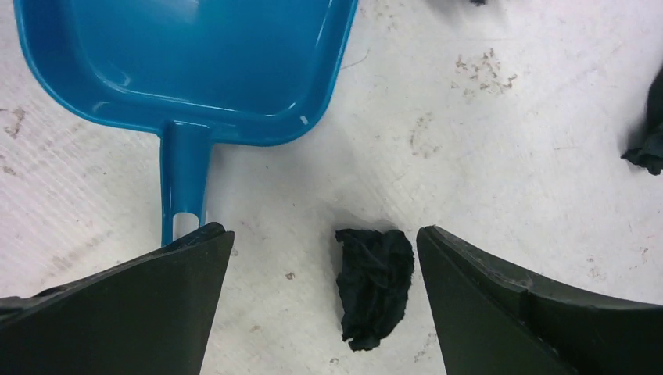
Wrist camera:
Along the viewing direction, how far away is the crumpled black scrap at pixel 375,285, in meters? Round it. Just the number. 0.20
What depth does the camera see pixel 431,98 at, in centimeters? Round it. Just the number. 18
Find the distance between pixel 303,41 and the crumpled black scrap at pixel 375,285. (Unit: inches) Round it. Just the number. 6
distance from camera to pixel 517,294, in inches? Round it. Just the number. 3
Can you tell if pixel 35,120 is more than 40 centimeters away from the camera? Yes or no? no
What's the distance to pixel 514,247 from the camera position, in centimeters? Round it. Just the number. 23
